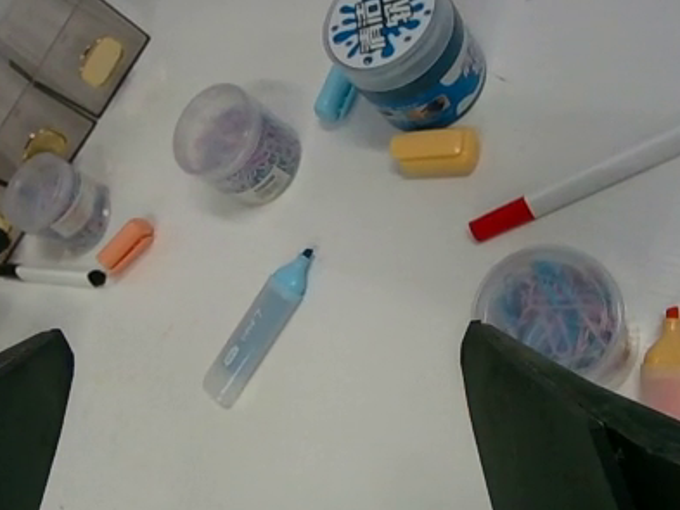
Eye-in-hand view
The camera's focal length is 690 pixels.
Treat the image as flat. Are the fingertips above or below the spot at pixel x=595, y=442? above
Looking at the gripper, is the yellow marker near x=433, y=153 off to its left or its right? right
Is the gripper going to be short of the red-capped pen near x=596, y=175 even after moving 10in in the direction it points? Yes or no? no
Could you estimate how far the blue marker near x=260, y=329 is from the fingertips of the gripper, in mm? approx. 245mm
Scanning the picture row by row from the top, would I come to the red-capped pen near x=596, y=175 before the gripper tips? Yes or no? yes
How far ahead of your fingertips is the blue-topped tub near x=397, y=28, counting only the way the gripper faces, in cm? approx. 20.9cm
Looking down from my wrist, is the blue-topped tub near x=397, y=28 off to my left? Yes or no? no
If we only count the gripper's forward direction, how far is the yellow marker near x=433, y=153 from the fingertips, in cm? approx. 18.9cm
